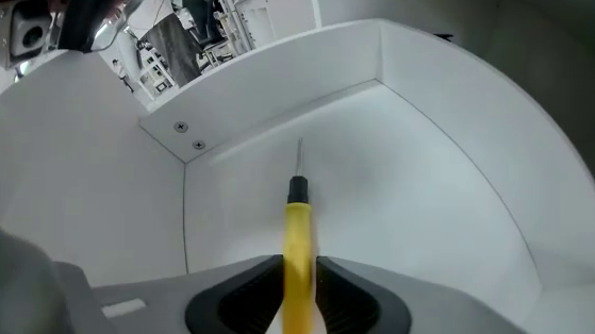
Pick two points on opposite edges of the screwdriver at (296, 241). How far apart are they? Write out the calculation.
Actual size: about 1.9 cm
Edge pixels: (284, 241), (311, 242)
Size in the image = sqrt((311 - 284)^2 + (242 - 241)^2) = 27 px
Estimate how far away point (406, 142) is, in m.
0.140
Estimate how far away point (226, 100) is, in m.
0.147
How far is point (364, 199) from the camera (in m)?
0.123
